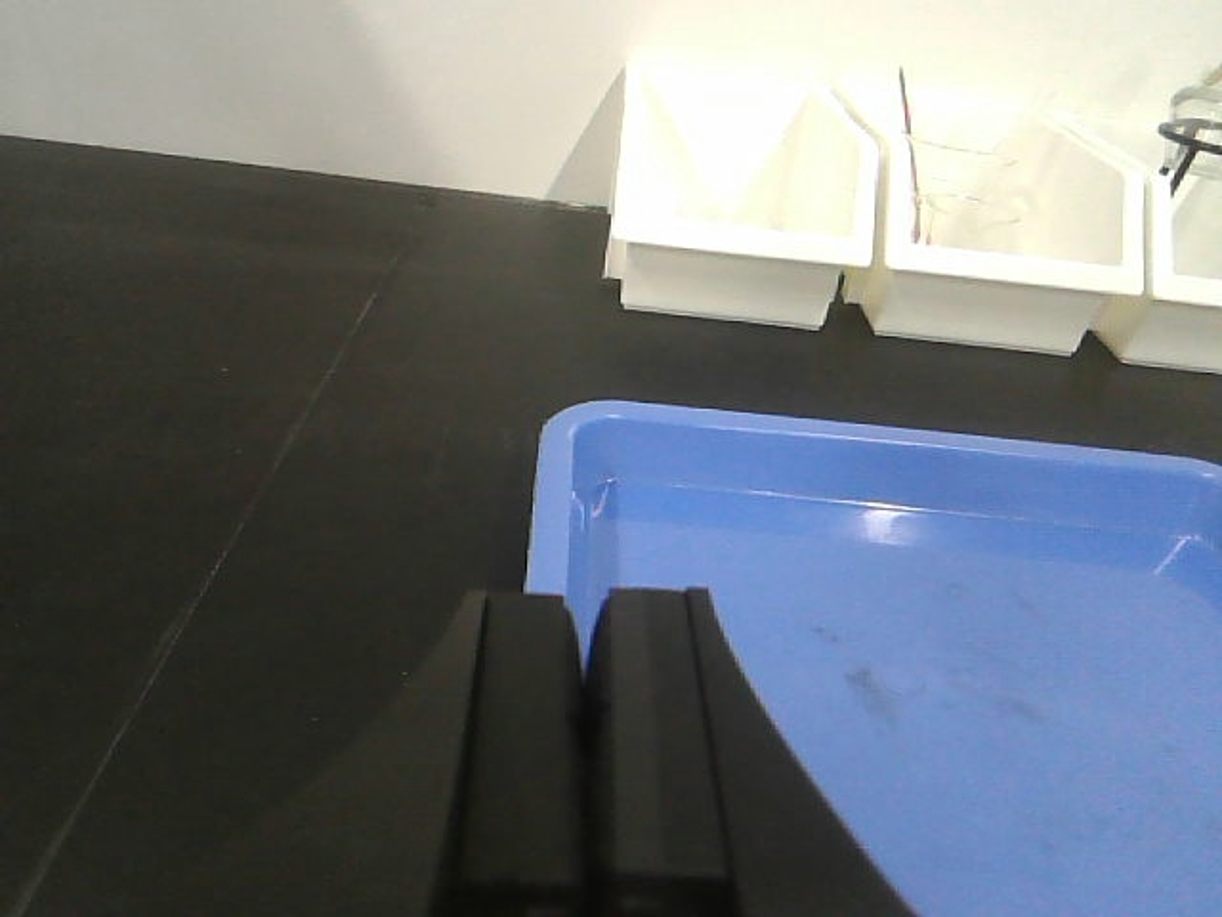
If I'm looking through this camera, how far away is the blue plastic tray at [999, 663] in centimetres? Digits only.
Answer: 37.1
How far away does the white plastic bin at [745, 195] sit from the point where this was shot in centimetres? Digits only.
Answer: 77.2
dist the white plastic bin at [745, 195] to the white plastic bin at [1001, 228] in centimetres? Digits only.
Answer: 19.4
